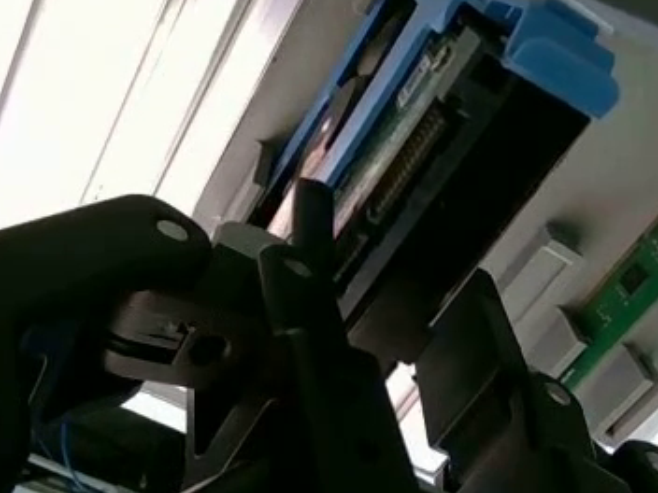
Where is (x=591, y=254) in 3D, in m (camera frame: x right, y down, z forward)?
(0.103, 0.004, 0.292)

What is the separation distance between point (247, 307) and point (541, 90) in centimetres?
5.3

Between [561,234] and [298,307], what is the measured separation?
207 mm

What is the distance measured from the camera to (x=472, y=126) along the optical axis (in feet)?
0.384

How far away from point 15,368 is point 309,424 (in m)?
0.031

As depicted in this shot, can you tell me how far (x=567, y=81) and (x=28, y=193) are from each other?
237mm

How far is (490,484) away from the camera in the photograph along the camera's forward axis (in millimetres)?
110

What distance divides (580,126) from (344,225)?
0.045m

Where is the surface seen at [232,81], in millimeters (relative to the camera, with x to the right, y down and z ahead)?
(-34, -58, 270)

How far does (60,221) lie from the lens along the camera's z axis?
98 mm

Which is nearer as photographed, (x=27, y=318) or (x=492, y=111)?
(x=27, y=318)

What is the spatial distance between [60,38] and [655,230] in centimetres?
22.9

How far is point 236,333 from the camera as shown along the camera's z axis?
10.8 cm

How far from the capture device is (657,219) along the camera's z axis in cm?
28.4

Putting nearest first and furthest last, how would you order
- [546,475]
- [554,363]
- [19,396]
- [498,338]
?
[19,396] → [546,475] → [498,338] → [554,363]

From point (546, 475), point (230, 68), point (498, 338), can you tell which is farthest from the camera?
point (230, 68)

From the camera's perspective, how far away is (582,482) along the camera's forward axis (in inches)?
3.66

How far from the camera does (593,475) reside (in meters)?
0.096

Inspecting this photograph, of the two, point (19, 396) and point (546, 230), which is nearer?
point (19, 396)

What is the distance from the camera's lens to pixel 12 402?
0.225 feet

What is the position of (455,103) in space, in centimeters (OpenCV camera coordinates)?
(2.0, -2.2, 11.8)

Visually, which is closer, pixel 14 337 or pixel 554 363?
pixel 14 337

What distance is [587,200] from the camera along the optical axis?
28.2 cm
